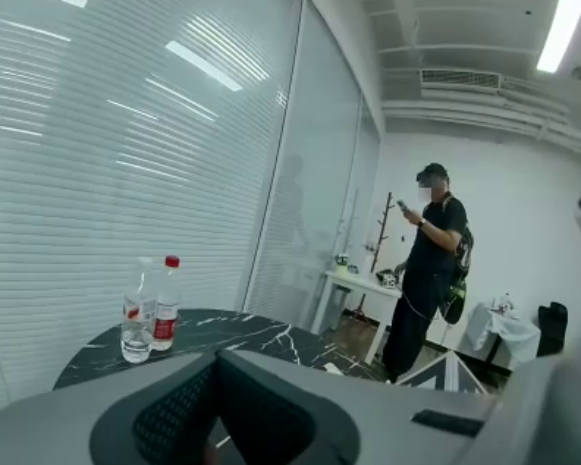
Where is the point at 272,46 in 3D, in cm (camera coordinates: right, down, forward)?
(-2.7, -79.5, 80.3)

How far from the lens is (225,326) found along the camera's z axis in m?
0.64

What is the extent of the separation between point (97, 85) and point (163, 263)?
52.4 centimetres

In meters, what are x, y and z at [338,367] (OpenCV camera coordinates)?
(0.153, 0.377, 0.592)

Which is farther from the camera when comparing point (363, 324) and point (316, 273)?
point (363, 324)

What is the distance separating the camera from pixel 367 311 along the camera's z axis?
117.02 inches

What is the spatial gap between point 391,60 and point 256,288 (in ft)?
10.50

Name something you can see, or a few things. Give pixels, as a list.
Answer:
- person (429,260)

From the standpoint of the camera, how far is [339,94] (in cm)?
144.8

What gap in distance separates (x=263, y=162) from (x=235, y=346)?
0.70 metres

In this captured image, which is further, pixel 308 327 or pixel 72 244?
pixel 308 327

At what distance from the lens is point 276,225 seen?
41.35 inches

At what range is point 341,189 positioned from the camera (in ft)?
5.74

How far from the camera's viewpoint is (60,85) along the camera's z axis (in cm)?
25.5

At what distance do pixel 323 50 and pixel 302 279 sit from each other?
144.3 cm

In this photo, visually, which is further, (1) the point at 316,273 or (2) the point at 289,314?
(1) the point at 316,273

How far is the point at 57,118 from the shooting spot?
0.27 meters

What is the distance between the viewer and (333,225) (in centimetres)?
176.6
